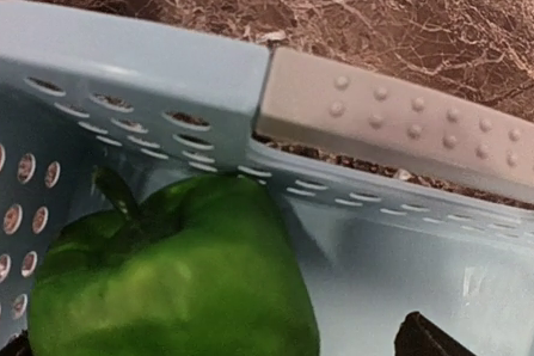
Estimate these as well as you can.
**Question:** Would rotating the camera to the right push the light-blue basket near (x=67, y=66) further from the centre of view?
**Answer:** yes

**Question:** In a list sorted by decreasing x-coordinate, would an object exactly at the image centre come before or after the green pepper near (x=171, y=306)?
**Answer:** before

